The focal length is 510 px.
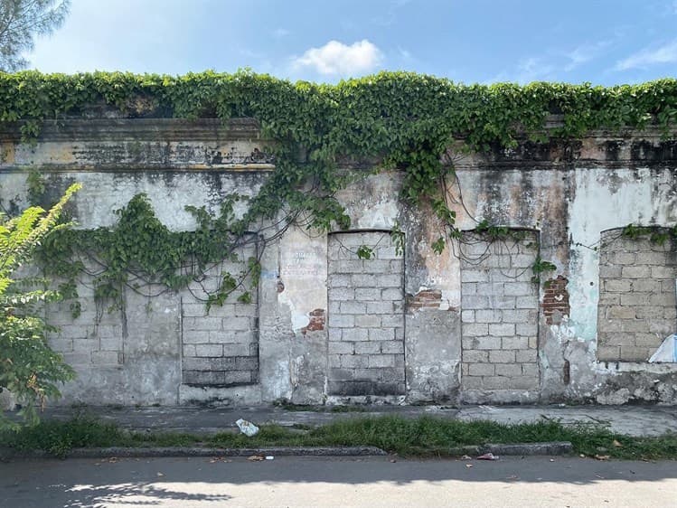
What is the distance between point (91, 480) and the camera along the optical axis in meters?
5.00

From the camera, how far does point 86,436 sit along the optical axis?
18.7 feet

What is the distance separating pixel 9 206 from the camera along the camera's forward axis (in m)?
7.34

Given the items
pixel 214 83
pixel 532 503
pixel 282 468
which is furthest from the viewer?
pixel 214 83

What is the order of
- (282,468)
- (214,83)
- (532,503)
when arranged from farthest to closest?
(214,83) → (282,468) → (532,503)

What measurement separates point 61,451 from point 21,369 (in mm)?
1335

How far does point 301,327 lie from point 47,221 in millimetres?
3481

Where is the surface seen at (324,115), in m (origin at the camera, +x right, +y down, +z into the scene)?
(-0.19, -1.90, 6.99)

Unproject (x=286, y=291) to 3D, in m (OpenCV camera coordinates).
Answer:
(-0.75, 0.54, 7.33)

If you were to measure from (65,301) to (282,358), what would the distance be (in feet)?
10.6

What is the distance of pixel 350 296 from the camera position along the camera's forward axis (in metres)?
7.43

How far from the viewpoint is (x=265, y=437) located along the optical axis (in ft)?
19.4

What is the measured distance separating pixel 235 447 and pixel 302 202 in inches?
130

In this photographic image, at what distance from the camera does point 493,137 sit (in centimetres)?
706

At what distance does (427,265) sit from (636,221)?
3.10m

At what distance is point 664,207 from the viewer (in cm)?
741

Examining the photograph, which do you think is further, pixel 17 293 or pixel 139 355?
pixel 139 355

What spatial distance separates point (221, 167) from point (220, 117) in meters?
0.71

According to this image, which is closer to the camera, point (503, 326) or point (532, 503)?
point (532, 503)

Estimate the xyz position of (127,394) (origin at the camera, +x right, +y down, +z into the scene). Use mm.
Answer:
(-3021, 2016, 7327)

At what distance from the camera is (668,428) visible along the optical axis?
6.39 meters

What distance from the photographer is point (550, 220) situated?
24.3 ft

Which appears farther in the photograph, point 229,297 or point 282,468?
point 229,297
